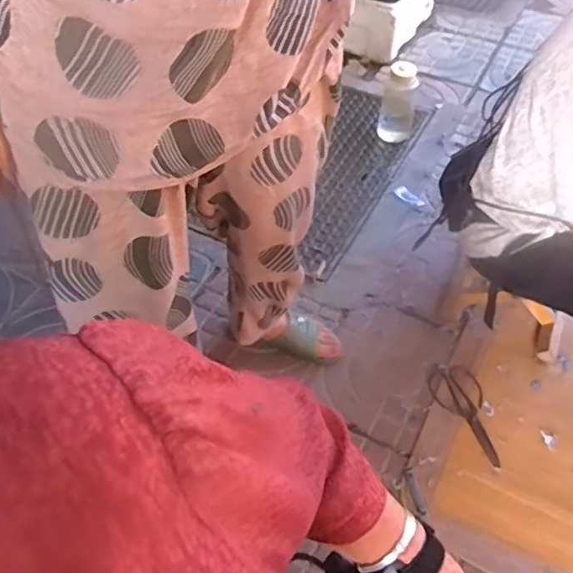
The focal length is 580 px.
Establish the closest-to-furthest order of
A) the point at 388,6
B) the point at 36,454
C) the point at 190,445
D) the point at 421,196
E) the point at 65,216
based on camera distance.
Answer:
1. the point at 36,454
2. the point at 190,445
3. the point at 65,216
4. the point at 421,196
5. the point at 388,6

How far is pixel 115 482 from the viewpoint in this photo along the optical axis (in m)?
0.177

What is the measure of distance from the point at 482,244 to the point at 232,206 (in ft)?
1.638

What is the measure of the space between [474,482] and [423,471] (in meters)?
0.088

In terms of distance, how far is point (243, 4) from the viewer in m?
0.443

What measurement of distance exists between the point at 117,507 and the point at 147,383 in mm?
39

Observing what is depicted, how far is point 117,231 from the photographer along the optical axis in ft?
1.893

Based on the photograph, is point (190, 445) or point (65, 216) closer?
point (190, 445)

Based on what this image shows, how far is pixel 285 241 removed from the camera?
77.3 cm

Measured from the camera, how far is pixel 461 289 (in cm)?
122.4

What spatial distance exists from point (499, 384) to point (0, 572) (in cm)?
109.1

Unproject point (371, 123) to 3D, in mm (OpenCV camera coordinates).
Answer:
(245, -471, 1677)

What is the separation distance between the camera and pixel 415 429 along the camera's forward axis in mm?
1057

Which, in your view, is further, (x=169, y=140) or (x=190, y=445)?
(x=169, y=140)

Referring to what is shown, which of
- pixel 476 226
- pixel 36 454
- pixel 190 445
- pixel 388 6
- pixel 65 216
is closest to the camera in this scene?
pixel 36 454

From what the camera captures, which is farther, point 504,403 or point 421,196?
point 421,196

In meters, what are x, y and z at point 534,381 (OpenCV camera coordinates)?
(0.487, 0.186, 1.136)

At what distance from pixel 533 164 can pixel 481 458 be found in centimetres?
51.4

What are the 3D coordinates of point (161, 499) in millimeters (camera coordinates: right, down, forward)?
(-41, 71, 192)

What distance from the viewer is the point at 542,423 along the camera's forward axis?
1079 mm

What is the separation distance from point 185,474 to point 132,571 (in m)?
0.033

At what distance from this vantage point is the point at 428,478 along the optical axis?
995 millimetres

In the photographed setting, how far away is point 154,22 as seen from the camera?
0.432 m
